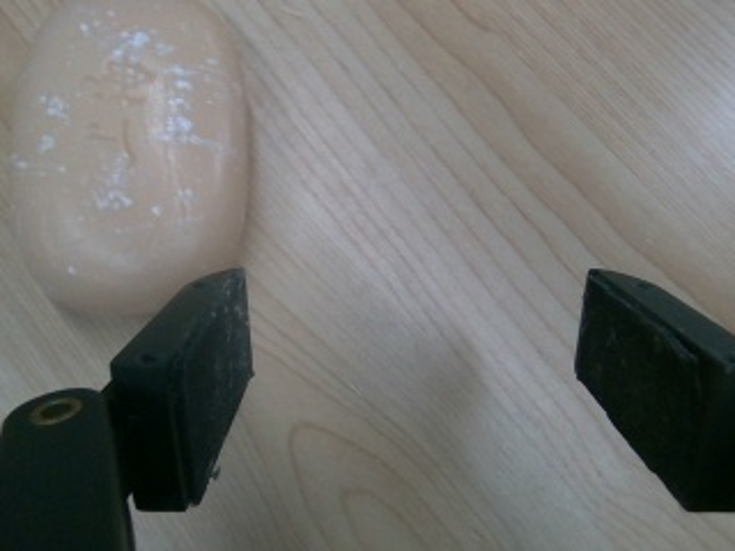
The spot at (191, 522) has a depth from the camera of 12.6 centimetres.
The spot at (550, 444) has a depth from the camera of 13.6 centimetres.
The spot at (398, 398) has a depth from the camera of 13.6 centimetres.
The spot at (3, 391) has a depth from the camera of 13.0 centimetres.
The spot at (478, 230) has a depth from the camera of 14.9 centimetres.
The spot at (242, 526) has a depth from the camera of 12.7 centimetres.
